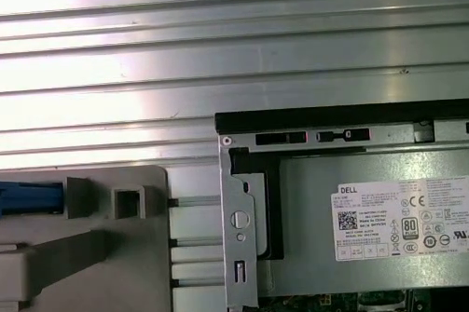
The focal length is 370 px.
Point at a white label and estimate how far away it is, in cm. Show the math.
Position in the image: (421, 216)
Opposite edges: (401, 181), (406, 255)
Span in pixels = √((406 - 401)² + (255 - 181)²) = 74 px
Actual span ≈ 4.1 cm
Depth = focal length × actual span / span in pixels = 370 × 4.1 / 74 = 20.5 cm
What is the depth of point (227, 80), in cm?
36.6
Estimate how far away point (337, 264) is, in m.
0.202
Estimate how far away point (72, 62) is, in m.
0.373
